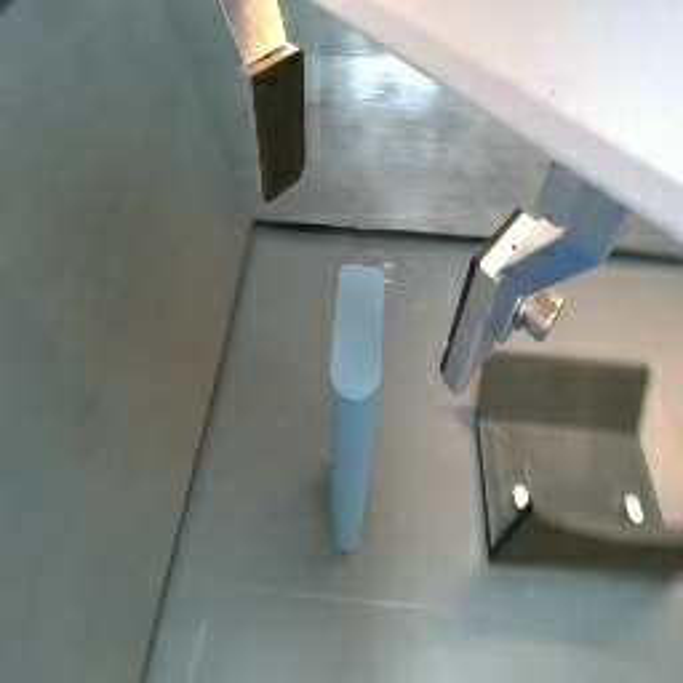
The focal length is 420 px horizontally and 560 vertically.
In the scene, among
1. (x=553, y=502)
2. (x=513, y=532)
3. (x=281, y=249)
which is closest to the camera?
(x=513, y=532)

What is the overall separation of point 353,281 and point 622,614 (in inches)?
9.53

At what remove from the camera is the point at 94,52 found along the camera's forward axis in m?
0.312

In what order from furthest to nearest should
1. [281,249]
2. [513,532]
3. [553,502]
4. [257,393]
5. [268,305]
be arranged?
[281,249] > [268,305] > [257,393] > [553,502] > [513,532]

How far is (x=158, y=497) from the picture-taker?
27.3 cm

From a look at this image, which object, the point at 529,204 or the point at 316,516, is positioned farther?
the point at 529,204

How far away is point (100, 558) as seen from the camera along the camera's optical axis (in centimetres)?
23.8

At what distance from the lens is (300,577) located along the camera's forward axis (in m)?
0.272

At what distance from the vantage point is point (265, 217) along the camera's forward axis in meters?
0.413

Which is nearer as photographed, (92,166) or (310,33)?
(92,166)

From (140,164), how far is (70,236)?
77 mm

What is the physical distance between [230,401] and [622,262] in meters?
0.377

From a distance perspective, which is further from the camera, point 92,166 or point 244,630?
point 92,166

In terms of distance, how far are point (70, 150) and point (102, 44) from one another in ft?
0.278

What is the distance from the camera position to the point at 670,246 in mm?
398

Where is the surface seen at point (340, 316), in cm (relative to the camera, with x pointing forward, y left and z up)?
(17.5, -0.3, 0.9)

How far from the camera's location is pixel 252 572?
0.273m

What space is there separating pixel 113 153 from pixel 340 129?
0.197m

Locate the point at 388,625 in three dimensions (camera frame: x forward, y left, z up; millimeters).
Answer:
(259, -34, -132)

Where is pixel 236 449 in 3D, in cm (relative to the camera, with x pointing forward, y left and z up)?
(31.2, 7.3, -5.9)

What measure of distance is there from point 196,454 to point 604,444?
0.299m

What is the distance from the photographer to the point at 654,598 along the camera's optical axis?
266 mm

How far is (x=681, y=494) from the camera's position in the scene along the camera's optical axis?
29.6cm
